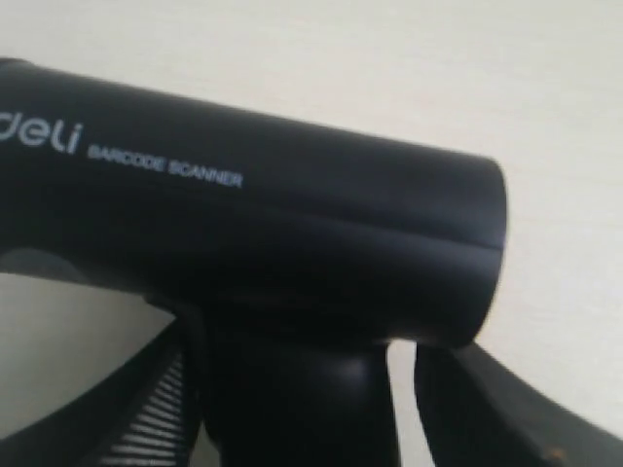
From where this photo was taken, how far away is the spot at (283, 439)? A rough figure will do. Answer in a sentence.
Looking through the camera, the spot at (283, 439) is about 7 cm away.
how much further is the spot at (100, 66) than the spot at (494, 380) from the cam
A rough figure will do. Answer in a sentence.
From the viewpoint, the spot at (100, 66) is farther than the spot at (494, 380) by approximately 9 cm.
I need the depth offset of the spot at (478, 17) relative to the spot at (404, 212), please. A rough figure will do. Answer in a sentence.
The additional distance from the camera to the spot at (478, 17), beyond the spot at (404, 212), is 11 cm.
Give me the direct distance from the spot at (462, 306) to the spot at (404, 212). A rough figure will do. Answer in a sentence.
distance from the spot at (462, 306) to the spot at (404, 212) is roughly 2 cm
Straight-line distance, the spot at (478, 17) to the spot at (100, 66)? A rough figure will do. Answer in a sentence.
The vector from the spot at (478, 17) to the spot at (100, 66) has a length of 14 cm.
